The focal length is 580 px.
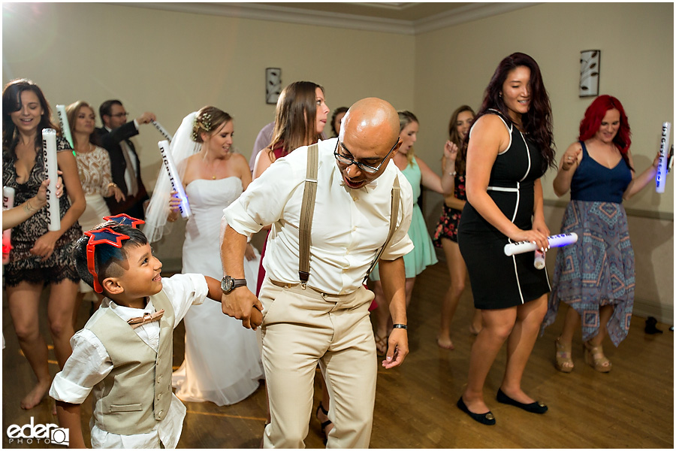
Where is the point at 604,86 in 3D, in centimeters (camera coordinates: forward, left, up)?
(481, -221, 116)

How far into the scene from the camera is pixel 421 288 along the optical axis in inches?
207

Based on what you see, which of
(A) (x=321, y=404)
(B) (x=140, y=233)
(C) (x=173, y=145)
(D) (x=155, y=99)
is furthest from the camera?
(D) (x=155, y=99)

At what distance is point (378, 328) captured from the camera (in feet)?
12.1

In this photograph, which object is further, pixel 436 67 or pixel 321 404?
pixel 436 67

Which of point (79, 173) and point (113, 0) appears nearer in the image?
point (79, 173)

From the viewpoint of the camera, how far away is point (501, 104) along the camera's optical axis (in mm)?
2576

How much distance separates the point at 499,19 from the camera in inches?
229

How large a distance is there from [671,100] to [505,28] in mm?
1976

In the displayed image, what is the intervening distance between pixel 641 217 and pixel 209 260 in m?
3.36

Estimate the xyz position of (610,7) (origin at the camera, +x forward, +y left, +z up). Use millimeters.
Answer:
(4730, -2223, 1775)

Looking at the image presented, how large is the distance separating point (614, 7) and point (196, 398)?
433 cm

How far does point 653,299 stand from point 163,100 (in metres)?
4.76

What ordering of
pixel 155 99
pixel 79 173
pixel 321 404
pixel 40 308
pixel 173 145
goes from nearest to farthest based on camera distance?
pixel 321 404, pixel 173 145, pixel 79 173, pixel 40 308, pixel 155 99

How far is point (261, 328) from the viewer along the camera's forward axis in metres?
1.86

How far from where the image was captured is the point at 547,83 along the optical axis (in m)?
5.31

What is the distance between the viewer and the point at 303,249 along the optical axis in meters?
1.70

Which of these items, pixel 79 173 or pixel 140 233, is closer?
pixel 140 233

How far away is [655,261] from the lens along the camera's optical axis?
4.42 meters

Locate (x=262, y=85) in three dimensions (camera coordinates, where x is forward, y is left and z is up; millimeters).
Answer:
(6285, 819, 1519)

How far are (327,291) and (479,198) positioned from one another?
102 cm

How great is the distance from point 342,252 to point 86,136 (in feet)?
9.76

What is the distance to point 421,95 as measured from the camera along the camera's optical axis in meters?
7.00
